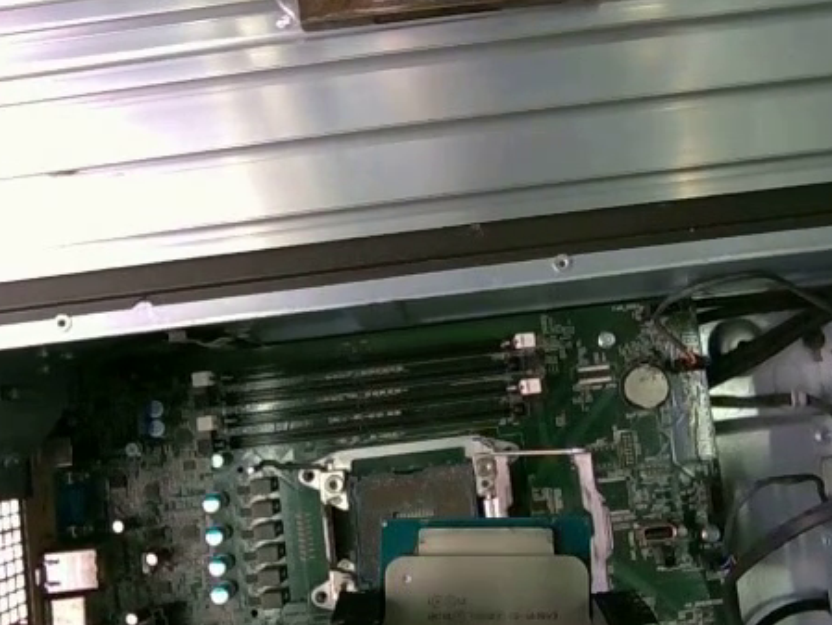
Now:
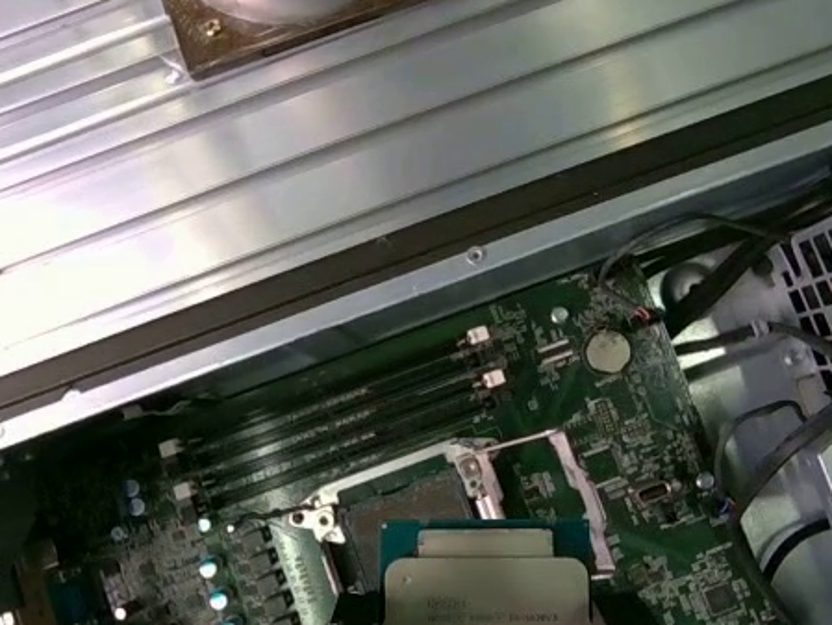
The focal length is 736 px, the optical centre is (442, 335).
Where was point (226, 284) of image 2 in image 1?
[290, 235]
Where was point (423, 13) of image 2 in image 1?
[540, 16]
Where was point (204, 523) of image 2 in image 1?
[217, 460]
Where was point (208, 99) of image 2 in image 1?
[311, 51]
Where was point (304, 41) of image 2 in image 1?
[420, 17]
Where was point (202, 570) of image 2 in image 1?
[205, 503]
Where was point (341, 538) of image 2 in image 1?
[346, 506]
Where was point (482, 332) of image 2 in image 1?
[529, 339]
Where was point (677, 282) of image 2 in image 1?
[727, 335]
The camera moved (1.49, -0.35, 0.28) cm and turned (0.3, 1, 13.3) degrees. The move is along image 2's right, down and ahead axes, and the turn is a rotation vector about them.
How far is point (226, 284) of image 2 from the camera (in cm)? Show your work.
Same point in image 1: (290, 235)
Lens distortion: small
Without the rotation = (290, 235) rotated by (-0.3, -1, -13.3) degrees = (258, 278)
Parallax in x = 258 - 226 = 32 px
Pixels from centre = 258 - 442 = -184 px
Depth = (focal length * move right - pixels from centre * move ahead) / parallax = (736 * 1.49 - (-184) * 0.28) / 32 = (1096.64 - (-51.52)) / 32 = 1148.16 / 32 = 35.9 cm
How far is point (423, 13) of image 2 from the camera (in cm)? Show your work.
Same point in image 1: (540, 16)
Lens distortion: small
Without the rotation = (540, 16) rotated by (-0.3, -1, -13.3) degrees = (452, 8)
Parallax in x = 452 - 423 = 29 px
Pixels from centre = 452 - 442 = 10 px
Depth = (focal length * move right - pixels from centre * move ahead) / parallax = (736 * 1.49 - 10 * 0.28) / 29 = (1096.64 - 2.8) / 29 = 1093.84 / 29 = 37.7 cm
